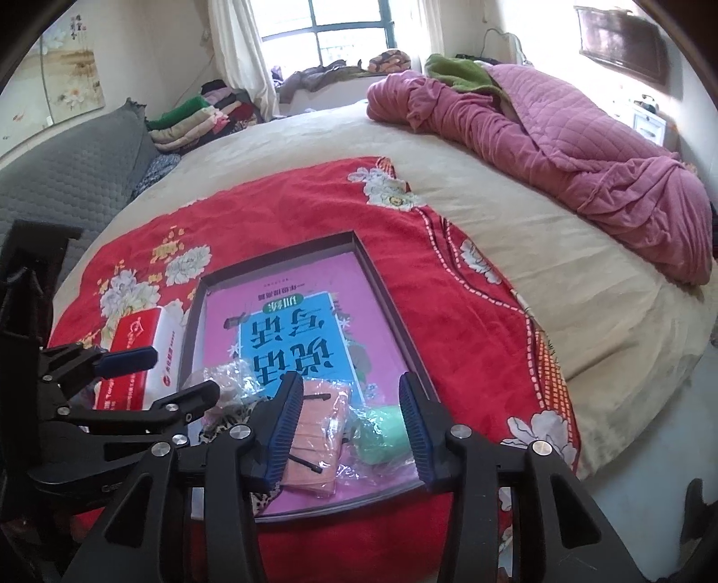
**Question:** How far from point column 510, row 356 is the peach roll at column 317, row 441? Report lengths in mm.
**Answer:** About 195 millimeters.

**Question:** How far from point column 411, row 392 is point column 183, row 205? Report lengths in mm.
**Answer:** About 761 millimeters.

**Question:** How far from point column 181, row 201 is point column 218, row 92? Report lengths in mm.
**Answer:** About 1823 millimeters.

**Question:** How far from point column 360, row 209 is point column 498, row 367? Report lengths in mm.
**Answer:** About 313 millimeters.

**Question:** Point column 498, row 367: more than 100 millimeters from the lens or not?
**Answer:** Yes.

